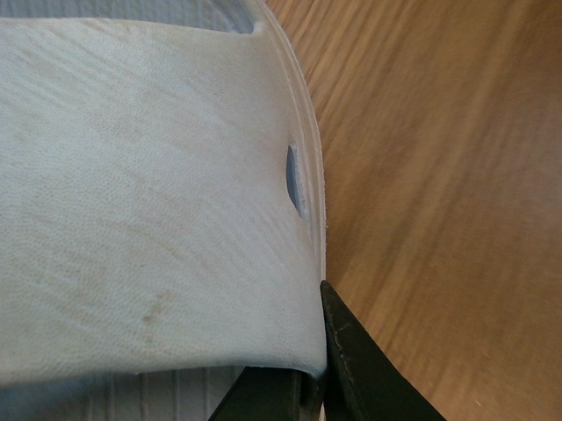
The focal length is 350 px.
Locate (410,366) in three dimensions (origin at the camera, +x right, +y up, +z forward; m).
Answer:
(0.048, -0.057, 0.130)

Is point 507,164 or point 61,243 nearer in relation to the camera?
point 61,243

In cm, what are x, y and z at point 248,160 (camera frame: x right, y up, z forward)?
(-0.7, 1.1, 7.2)

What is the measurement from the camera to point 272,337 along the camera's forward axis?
2.49 inches

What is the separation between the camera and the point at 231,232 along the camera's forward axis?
0.210 feet

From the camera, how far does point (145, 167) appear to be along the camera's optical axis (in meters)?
0.06

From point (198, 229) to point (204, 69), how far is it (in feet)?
0.12

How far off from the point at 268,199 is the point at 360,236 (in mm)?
74

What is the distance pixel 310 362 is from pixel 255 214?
0.03 metres

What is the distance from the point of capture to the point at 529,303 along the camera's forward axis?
128mm

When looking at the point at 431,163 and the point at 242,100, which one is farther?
the point at 431,163

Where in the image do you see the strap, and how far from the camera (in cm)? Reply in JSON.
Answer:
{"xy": [149, 193], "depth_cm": 6.1}

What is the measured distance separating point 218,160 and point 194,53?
0.083 ft

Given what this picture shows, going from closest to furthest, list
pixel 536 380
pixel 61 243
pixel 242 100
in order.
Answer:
pixel 61 243, pixel 242 100, pixel 536 380

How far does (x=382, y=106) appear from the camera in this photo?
141 millimetres

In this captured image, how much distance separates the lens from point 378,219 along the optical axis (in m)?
0.14

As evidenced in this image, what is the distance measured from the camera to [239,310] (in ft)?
0.20

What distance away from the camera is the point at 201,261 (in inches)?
2.38
